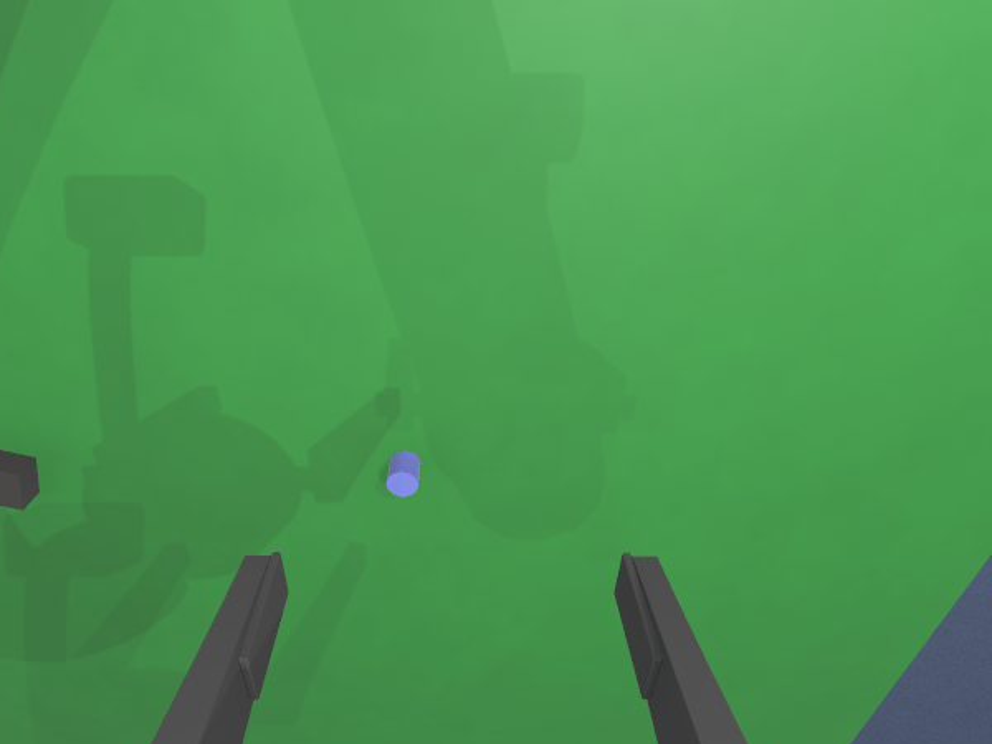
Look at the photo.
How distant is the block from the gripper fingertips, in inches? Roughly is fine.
My estimate: 15 inches.
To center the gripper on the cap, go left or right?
Going by the photo, left.
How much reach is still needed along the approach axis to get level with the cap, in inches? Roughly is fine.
About 8 inches along the axis.
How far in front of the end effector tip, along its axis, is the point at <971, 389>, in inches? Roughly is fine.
Around 8 inches to go.
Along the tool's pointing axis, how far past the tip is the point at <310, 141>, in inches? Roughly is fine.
Close to 9 inches.
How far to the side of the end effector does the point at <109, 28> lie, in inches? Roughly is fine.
It comes to 6 inches to the left.
